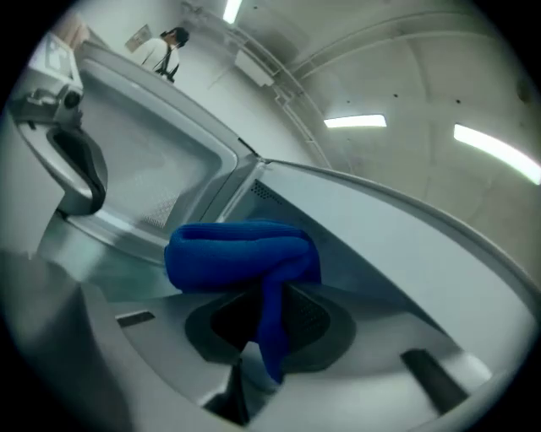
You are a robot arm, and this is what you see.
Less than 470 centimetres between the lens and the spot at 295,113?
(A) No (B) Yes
B
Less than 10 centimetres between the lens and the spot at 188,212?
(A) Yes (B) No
B
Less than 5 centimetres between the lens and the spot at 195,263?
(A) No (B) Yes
A
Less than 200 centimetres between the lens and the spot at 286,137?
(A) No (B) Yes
A
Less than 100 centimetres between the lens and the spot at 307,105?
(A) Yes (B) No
B
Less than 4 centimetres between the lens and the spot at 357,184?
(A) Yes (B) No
B
